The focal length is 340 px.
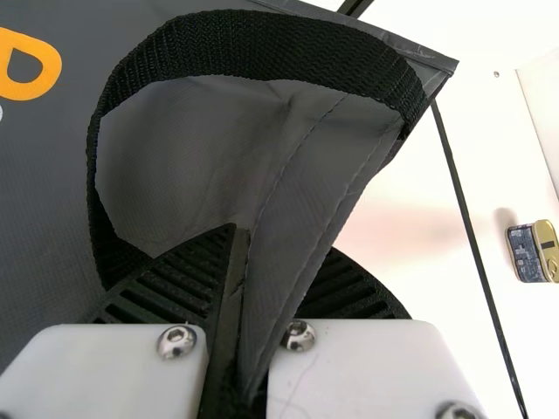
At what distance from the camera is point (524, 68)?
71.4 centimetres

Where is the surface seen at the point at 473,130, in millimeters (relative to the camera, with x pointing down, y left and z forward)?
(-131, -347, 603)

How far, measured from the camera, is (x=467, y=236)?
0.529 m

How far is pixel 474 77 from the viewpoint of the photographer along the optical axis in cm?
64.6

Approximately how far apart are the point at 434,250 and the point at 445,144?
0.186 meters

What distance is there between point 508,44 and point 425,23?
0.226 metres

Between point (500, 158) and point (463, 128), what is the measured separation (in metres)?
0.101

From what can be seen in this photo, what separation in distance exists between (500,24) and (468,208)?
1.021ft

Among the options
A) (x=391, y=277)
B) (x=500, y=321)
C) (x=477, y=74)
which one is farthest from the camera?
(x=477, y=74)

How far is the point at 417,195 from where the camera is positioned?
0.500 m

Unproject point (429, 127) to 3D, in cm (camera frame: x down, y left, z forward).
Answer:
(-12.5, -24.3, 54.9)

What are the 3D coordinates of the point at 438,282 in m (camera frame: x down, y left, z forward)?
(0.110, -0.223, 0.476)

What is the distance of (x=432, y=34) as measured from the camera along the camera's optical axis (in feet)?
1.799

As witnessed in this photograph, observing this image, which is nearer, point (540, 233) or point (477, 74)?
point (540, 233)

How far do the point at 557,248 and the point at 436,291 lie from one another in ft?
0.742

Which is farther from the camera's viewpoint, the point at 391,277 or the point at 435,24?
the point at 435,24

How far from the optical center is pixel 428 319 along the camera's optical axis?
451mm

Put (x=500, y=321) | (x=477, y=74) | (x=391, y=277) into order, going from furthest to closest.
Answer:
(x=477, y=74)
(x=500, y=321)
(x=391, y=277)

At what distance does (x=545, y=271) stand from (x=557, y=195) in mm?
247

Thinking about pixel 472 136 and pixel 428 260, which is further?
pixel 472 136

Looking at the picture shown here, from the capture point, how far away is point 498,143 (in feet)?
2.064

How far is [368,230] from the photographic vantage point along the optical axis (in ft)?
1.452

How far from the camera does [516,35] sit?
0.599 metres
